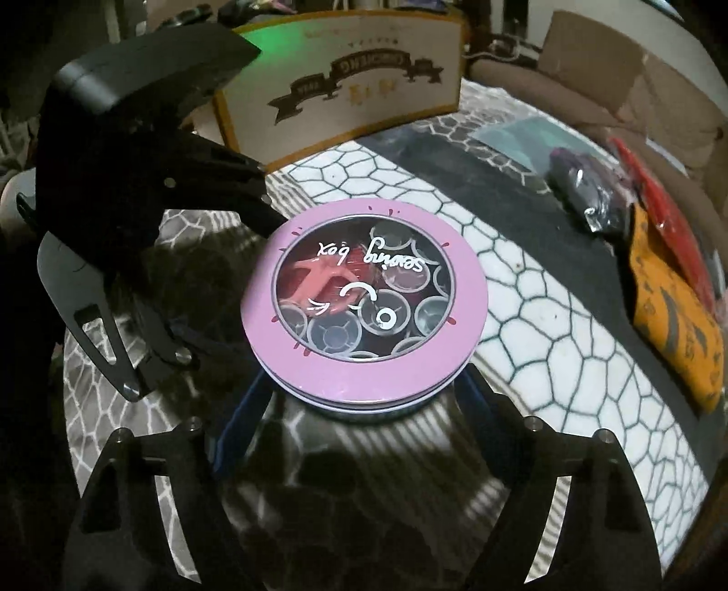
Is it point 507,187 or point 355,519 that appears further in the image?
point 507,187

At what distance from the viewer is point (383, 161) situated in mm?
262

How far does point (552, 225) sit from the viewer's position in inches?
8.18

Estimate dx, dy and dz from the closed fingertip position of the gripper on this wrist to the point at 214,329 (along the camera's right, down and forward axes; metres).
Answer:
(-0.093, -0.014, 0.032)

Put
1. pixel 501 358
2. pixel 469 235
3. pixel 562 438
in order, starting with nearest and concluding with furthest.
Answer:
pixel 562 438, pixel 501 358, pixel 469 235

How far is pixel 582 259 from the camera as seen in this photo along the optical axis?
0.605 feet

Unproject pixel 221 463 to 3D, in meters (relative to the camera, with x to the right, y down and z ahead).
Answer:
(-0.039, 0.048, 0.062)

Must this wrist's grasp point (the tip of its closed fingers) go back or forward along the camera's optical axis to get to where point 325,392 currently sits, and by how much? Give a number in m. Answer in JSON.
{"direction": "back", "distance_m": 0.040}

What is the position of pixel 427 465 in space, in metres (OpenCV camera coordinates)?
(0.033, 0.084, 0.116)

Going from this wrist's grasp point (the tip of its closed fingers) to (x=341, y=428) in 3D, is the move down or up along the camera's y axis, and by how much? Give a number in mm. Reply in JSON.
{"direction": "down", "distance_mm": 30}

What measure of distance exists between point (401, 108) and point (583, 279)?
11.14 inches

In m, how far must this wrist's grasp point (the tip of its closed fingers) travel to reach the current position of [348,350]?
0.03

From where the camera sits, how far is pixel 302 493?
0.11 meters

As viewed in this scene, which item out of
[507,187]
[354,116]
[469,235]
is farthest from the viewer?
[354,116]

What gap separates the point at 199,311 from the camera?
16.9 cm

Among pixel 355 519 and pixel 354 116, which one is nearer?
pixel 355 519

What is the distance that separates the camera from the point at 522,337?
15.2cm

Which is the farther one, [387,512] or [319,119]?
[319,119]

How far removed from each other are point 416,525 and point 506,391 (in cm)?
8.6

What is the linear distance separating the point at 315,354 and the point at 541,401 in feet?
0.43

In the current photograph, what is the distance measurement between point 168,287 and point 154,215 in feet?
0.31

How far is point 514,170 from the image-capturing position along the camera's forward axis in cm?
25.8

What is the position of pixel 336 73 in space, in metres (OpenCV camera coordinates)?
(-0.024, -0.216, 0.213)

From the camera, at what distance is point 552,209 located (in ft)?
0.72

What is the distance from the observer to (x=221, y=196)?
14.2cm

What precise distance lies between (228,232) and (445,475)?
0.23 metres
